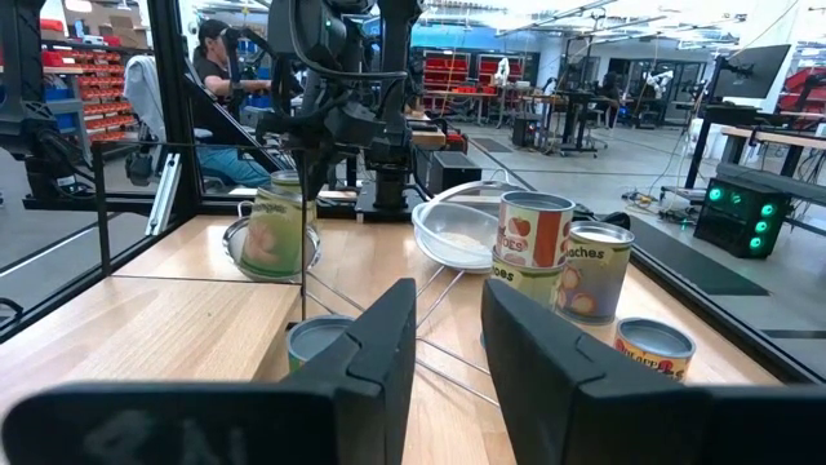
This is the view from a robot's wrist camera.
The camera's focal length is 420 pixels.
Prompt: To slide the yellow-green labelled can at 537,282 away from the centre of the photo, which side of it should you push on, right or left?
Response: left

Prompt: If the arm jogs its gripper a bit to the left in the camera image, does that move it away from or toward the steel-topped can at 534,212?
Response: away from

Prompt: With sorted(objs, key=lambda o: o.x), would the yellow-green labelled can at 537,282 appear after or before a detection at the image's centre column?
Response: after

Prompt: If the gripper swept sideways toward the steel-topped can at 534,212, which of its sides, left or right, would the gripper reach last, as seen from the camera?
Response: right

